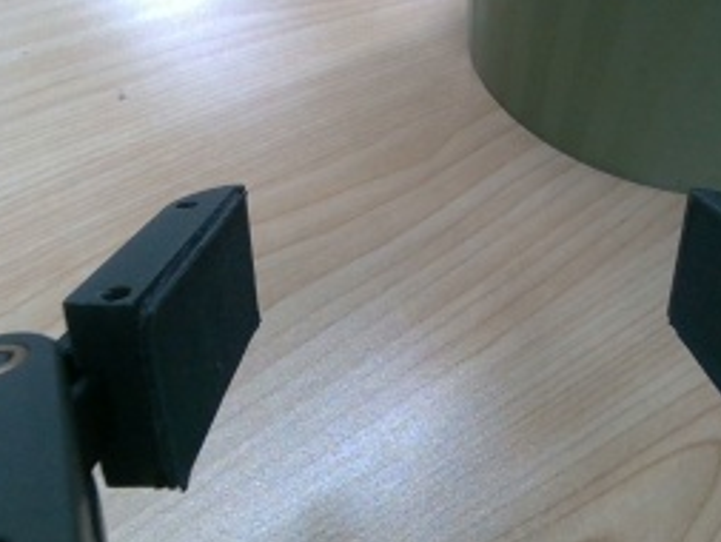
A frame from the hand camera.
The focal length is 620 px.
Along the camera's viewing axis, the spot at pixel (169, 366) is 3.2 inches out.
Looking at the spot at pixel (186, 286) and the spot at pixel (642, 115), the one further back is the spot at pixel (642, 115).
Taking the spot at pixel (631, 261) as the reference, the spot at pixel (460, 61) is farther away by 2.3 inches.
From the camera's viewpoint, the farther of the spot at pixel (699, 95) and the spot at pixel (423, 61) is the spot at pixel (423, 61).
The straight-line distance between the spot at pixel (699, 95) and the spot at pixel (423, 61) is 4.3 inches.
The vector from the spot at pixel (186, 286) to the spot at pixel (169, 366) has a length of 0.4 inches.
